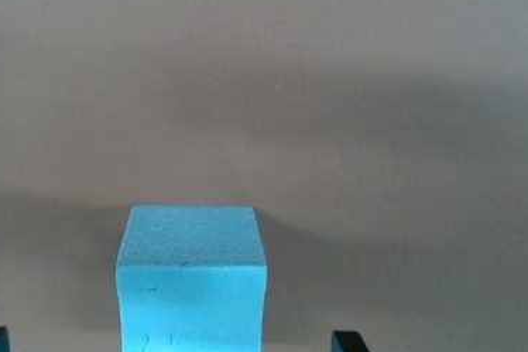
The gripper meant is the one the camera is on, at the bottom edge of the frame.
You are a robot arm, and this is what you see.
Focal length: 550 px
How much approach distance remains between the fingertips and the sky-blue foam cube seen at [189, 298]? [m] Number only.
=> 0.049
